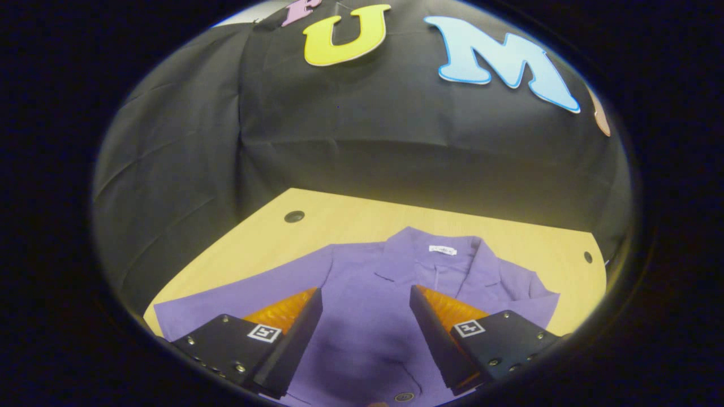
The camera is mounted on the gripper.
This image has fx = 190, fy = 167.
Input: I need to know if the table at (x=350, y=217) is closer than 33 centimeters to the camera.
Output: Nope.
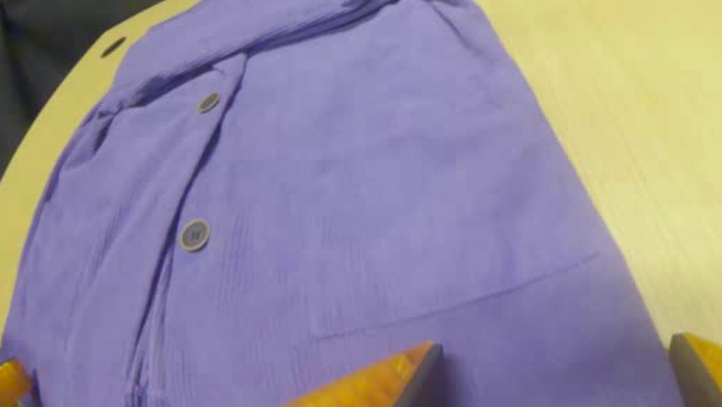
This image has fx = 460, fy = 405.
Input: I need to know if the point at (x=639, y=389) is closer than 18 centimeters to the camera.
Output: Yep.
